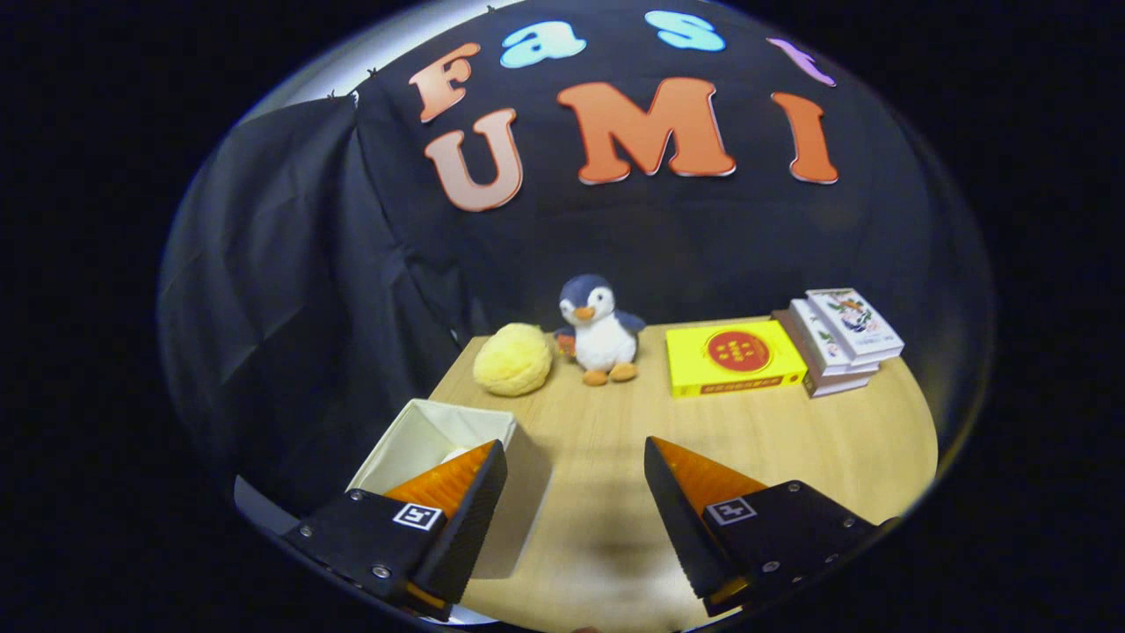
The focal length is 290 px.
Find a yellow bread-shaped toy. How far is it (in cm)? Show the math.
Pixel: (513, 359)
Opposite edges: (475, 360), (552, 360)
Apparent size = 552 - 475 = 77 px
Physical size ≈ 15.1 cm
Distance from the camera = focal length · physical size / apparent size = 290 · 15.1 / 77 = 56.9 cm
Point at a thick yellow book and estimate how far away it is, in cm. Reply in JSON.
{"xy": [736, 357], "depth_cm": 47.2}
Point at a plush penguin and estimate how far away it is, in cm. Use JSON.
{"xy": [607, 328], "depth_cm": 52.7}
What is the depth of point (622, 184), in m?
0.570
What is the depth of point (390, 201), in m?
0.816
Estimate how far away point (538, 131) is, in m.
0.535
